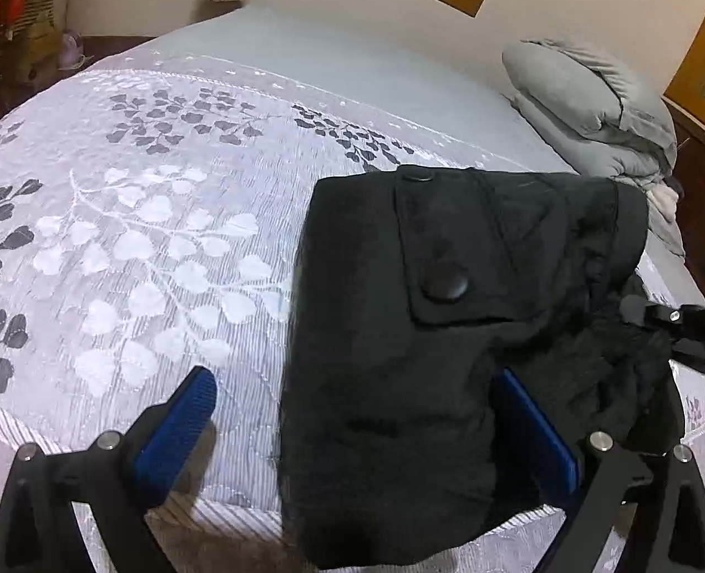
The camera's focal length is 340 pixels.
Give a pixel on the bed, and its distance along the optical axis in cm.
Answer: (x=131, y=246), 18.1cm
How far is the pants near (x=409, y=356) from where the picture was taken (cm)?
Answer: It's about 13.0cm away.
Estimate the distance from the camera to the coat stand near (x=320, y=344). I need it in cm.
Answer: This image doesn't seem to have a coat stand in it.
